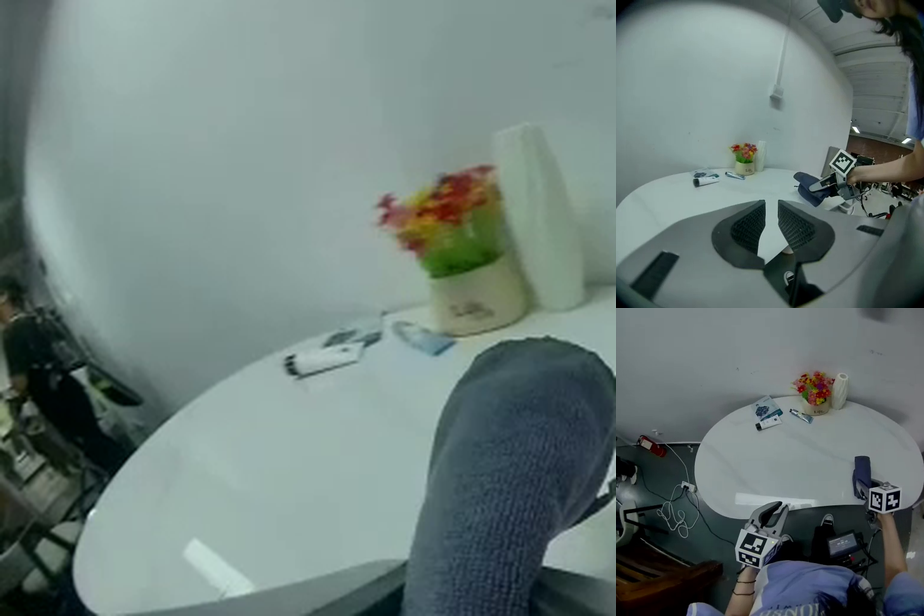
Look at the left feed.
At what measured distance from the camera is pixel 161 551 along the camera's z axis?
1.146 ft

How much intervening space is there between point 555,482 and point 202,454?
53.0cm

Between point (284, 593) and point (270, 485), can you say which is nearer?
point (284, 593)

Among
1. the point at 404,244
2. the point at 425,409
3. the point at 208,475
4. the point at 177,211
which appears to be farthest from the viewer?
the point at 177,211

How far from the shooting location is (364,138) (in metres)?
0.532

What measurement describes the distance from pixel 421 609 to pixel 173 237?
1159 millimetres

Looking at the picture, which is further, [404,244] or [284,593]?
[404,244]

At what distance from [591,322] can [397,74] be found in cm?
40.5

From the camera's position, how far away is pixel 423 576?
68 millimetres

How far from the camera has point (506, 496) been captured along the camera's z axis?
69 millimetres

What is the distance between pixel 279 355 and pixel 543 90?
630mm

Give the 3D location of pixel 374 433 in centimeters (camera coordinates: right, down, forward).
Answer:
(5.9, 12.0, 33.2)

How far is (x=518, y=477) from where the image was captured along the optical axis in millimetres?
72

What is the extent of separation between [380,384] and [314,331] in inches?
16.91

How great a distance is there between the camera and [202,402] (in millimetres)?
758

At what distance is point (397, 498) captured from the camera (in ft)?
0.767

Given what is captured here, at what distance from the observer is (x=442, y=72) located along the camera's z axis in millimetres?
408

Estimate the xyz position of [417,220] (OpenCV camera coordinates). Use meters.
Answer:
(0.107, -0.094, 0.369)

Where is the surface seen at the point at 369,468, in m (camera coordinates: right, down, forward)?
(0.046, 0.136, 0.286)

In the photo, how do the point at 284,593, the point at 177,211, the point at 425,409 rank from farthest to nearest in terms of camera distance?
the point at 177,211, the point at 425,409, the point at 284,593

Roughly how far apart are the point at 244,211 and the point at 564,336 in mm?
688

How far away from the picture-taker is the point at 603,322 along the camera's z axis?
286mm

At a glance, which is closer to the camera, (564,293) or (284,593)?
(284,593)
